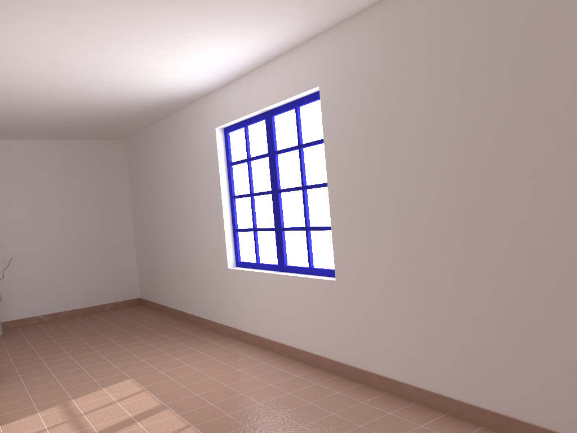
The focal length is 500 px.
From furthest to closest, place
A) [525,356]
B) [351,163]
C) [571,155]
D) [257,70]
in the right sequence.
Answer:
1. [257,70]
2. [351,163]
3. [525,356]
4. [571,155]

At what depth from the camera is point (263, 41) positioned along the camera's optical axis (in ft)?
11.9

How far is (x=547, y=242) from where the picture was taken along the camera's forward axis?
7.73 feet

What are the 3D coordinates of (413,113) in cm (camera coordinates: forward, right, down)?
(295, 74, -61)

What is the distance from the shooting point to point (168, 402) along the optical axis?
347cm

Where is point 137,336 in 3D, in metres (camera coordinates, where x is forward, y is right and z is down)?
(5.50, -1.66, 1.32)

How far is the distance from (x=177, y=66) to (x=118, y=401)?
2612 millimetres

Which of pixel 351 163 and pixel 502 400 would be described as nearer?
pixel 502 400

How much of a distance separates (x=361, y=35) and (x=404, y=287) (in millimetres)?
1650

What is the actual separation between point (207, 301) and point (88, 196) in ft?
9.36

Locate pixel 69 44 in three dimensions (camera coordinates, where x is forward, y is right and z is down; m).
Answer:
(3.36, -1.47, -1.16)

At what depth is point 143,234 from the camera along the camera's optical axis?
7.20 metres

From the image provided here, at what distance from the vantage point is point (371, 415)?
2.98 m

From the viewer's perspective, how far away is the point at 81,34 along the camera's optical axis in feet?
10.5

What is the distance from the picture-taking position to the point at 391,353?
10.7 feet

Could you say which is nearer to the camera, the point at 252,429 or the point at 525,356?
the point at 525,356

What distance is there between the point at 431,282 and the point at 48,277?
574cm

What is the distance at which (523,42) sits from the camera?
2372 mm

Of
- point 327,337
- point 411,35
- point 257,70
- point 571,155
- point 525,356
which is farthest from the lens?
point 257,70

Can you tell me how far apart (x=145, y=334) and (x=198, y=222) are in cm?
138

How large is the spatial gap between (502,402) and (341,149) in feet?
6.09

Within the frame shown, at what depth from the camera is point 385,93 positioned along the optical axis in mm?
3126

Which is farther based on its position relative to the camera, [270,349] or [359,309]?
[270,349]
